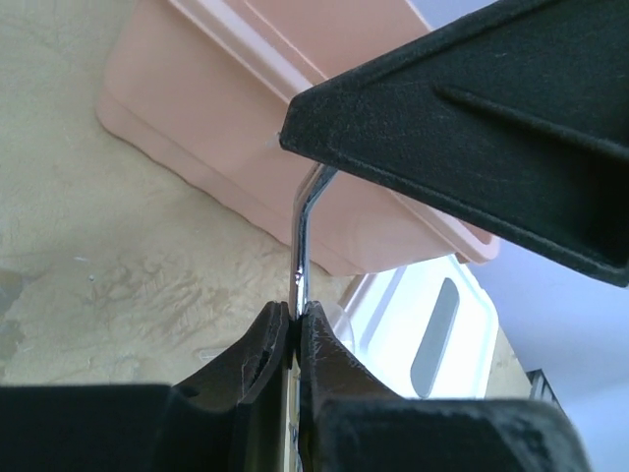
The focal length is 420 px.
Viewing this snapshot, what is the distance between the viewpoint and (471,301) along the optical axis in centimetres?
53.3

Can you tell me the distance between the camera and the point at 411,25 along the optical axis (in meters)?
0.367

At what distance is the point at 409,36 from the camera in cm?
37.6

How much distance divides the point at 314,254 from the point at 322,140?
260 mm

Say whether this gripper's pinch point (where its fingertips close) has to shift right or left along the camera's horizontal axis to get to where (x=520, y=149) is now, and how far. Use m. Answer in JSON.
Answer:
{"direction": "right", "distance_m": 0.051}

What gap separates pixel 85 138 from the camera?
273mm

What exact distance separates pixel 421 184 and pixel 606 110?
0.039 m

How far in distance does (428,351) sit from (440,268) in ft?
0.374

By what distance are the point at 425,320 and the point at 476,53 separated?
39.0 cm

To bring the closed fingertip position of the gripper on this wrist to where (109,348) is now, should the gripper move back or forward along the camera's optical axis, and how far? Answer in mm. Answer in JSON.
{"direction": "forward", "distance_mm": 93}

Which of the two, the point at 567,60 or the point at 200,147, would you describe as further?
the point at 200,147

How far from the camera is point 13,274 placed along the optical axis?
221 millimetres

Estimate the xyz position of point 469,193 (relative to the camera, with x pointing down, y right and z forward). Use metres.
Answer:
(-0.010, 0.035, 0.095)

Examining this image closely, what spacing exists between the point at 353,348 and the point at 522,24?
1.006 feet

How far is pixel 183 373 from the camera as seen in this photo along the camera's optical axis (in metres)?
0.266

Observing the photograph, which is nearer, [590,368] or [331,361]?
[331,361]

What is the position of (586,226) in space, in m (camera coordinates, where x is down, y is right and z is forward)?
(-0.002, 0.059, 0.091)

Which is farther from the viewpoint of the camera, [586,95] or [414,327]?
[414,327]

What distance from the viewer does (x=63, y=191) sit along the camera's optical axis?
253mm

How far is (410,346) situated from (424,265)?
105 millimetres

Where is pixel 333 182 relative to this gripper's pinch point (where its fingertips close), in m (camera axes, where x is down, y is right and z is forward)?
(-0.059, 0.018, 0.109)

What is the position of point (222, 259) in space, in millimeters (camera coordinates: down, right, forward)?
(17, -68, 315)

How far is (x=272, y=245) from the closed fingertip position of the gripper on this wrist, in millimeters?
209

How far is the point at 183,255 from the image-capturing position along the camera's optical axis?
294 millimetres

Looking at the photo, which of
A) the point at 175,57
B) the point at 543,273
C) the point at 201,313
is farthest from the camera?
the point at 543,273

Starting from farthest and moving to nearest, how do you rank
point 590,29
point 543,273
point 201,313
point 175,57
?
point 543,273, point 201,313, point 175,57, point 590,29

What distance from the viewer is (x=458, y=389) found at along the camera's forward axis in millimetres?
448
